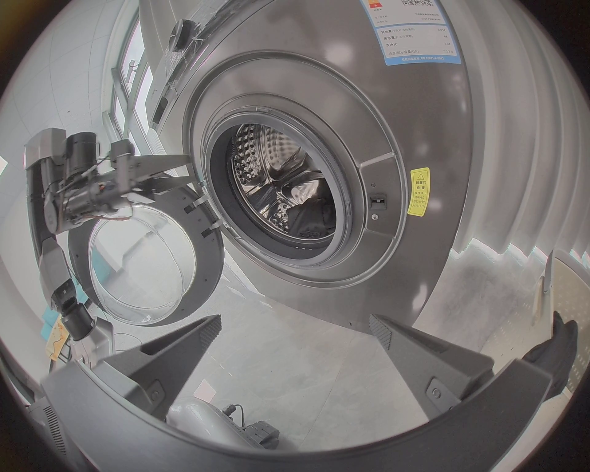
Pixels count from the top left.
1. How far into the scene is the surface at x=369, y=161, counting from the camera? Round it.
Approx. 15 cm.
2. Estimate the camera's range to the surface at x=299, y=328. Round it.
Approx. 53 cm.
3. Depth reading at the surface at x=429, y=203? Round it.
Approx. 14 cm.
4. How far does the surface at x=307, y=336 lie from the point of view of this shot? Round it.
Approx. 50 cm.
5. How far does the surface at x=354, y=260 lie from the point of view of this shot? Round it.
Approx. 26 cm.
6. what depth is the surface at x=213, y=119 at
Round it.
Approx. 21 cm.
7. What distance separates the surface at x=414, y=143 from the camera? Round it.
Approx. 11 cm.
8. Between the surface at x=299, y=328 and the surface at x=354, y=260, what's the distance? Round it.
Approx. 41 cm.
